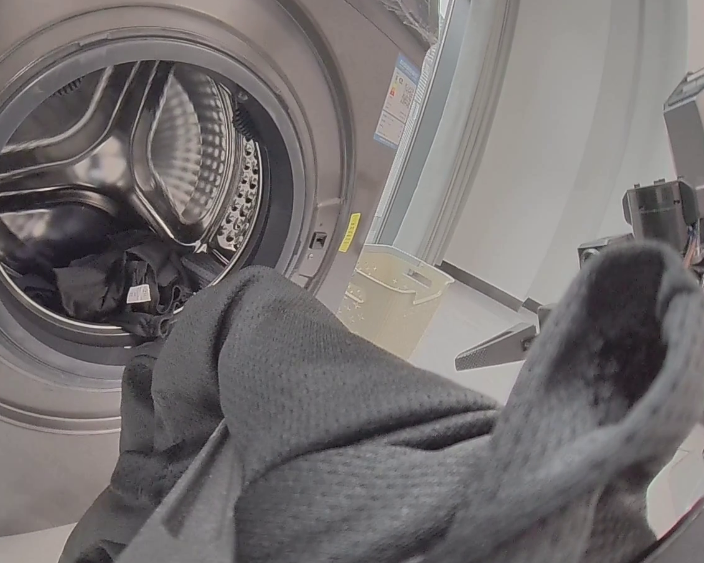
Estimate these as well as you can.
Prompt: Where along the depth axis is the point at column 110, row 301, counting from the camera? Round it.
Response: 12 inches

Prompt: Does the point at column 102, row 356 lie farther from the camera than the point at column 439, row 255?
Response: no

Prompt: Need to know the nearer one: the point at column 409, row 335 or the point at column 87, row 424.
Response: the point at column 87, row 424

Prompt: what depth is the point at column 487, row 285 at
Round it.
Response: 96 inches

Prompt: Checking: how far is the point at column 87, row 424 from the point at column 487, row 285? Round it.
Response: 100 inches

